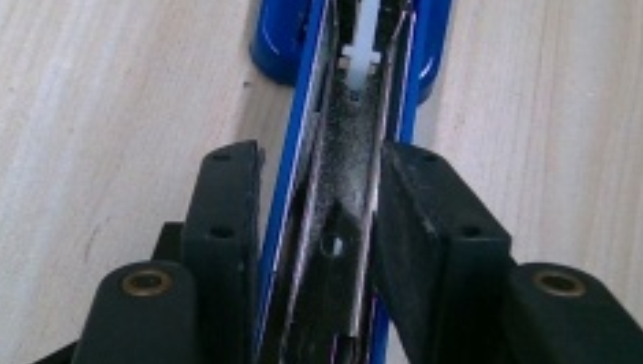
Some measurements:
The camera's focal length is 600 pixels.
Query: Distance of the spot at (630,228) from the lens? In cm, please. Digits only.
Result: 16.0
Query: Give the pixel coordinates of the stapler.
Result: (335,277)
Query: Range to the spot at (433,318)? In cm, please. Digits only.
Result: 8.0
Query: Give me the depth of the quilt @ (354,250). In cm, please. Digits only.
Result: No quilt visible.
